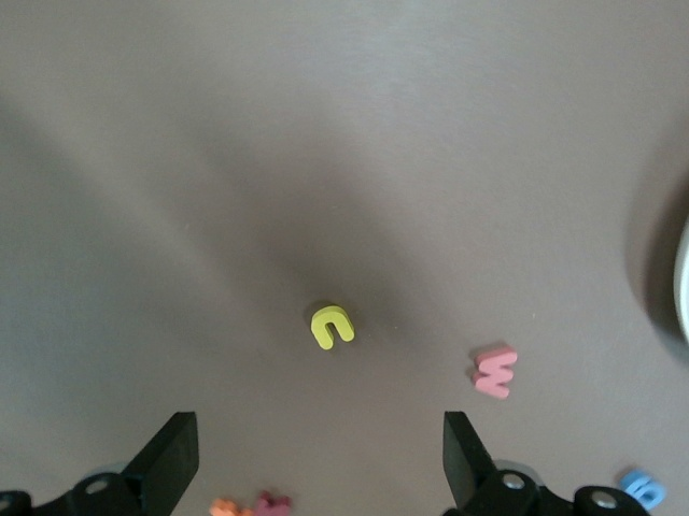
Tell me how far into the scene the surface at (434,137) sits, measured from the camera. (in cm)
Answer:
Estimated at 22.5cm.
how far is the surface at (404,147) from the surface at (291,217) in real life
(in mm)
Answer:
They're about 74mm apart.
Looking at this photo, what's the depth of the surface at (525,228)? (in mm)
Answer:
The camera is 243mm from the surface at (525,228).
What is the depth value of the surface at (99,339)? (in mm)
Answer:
266mm from the camera.
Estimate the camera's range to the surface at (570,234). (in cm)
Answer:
That's 24.5cm.
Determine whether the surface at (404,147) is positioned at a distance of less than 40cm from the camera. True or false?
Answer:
True
